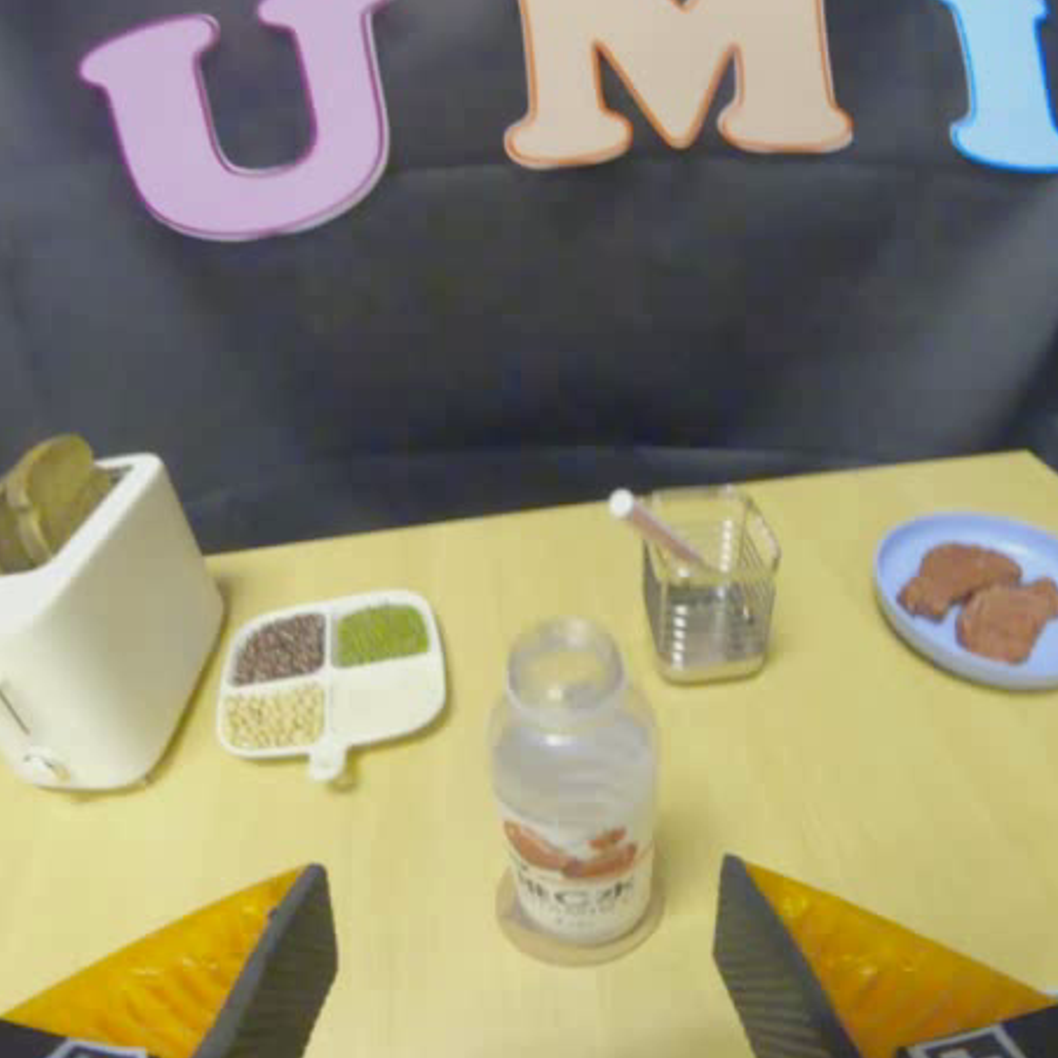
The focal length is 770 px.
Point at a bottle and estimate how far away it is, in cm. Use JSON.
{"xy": [573, 789], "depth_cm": 25.1}
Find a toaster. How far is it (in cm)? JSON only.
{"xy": [76, 639], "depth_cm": 37.3}
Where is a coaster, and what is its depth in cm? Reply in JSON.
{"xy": [580, 955], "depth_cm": 32.4}
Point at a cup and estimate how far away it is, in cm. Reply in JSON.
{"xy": [711, 587], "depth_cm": 44.7}
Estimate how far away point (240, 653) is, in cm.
52.9
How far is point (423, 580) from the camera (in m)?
0.620
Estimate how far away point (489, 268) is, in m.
0.658
